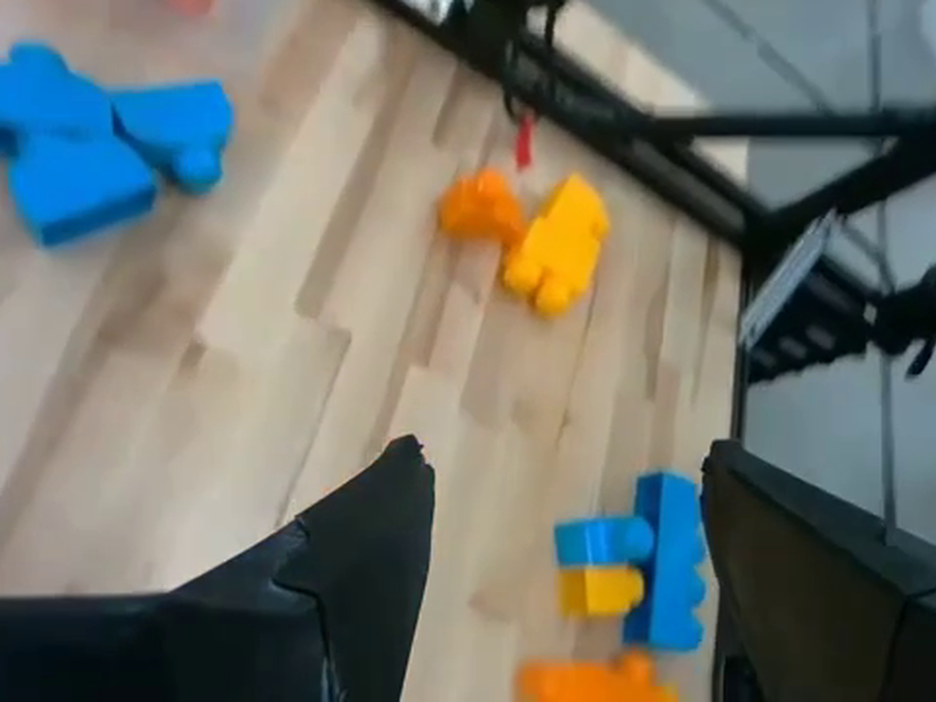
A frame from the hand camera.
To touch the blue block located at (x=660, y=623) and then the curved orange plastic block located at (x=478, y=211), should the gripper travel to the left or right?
left
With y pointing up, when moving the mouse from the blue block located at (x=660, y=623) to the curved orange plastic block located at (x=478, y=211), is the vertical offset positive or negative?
positive
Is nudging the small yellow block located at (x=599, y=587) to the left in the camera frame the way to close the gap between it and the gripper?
yes
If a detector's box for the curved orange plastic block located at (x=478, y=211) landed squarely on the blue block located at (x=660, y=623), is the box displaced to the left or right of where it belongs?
right
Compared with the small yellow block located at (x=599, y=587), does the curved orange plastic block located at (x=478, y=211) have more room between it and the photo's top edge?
no
